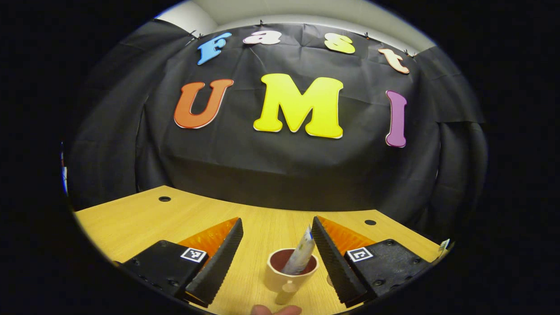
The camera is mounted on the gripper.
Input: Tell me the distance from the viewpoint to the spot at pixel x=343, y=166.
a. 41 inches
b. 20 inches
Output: b. 20 inches
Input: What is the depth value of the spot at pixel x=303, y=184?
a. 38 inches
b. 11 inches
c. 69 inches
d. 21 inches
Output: d. 21 inches
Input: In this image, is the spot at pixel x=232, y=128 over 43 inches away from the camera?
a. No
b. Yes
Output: a. No
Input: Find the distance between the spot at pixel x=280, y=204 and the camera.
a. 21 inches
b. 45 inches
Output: a. 21 inches
